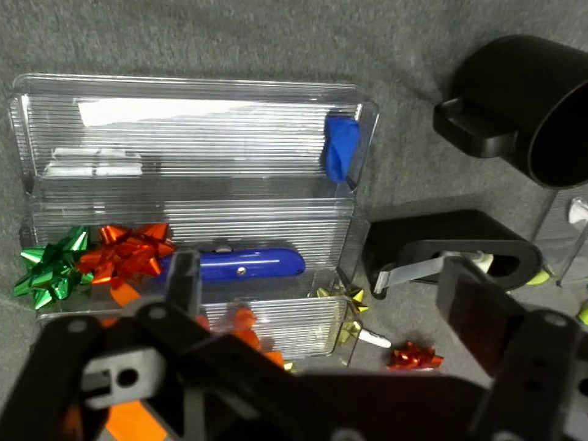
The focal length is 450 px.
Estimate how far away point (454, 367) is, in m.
0.607
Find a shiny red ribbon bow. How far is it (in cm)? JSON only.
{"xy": [125, 252], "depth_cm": 31.2}
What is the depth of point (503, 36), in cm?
34.9
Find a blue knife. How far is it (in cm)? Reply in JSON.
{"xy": [252, 264], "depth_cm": 36.0}
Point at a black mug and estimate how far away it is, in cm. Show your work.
Location: (514, 98)
Edges: (520, 171), (559, 43)
Apparent size = sqrt((559 - 520)**2 + (171 - 43)**2) = 134 px
Actual size ~ 9.3 cm
Distance from the camera = focal length * actual size / apparent size = 450 * 9.3 / 134 = 31.2 cm
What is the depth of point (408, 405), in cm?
8.7
